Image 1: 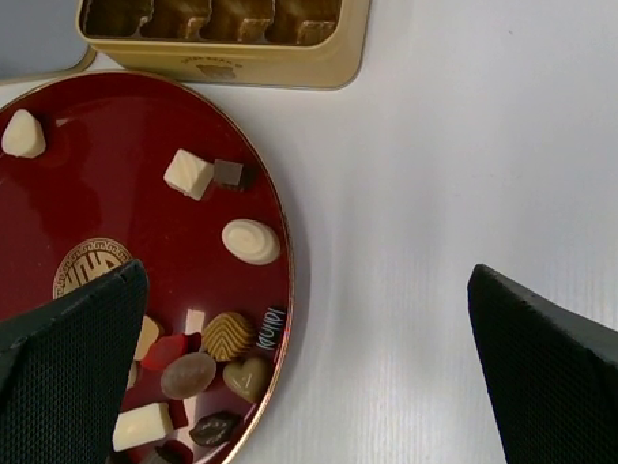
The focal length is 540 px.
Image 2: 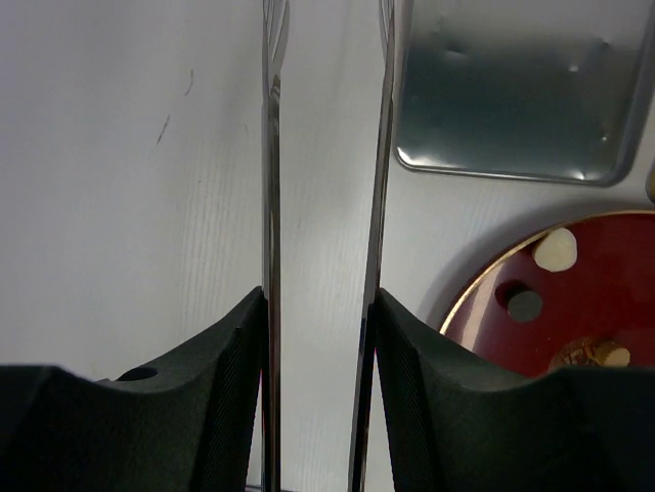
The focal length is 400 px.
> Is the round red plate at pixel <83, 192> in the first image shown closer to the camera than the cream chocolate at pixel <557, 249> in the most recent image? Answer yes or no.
no
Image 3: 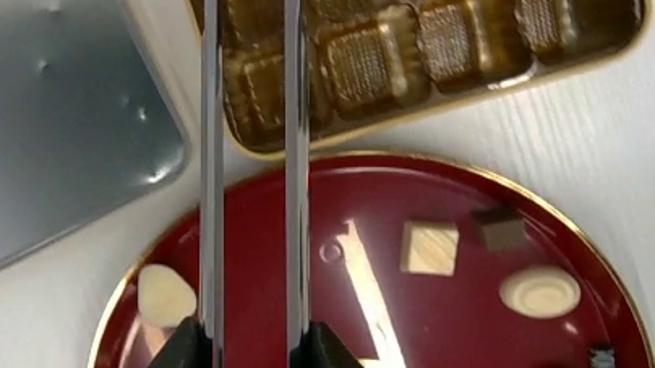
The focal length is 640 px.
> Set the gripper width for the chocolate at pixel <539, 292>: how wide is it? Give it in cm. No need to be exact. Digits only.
3
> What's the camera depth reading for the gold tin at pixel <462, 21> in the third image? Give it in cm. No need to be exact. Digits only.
30
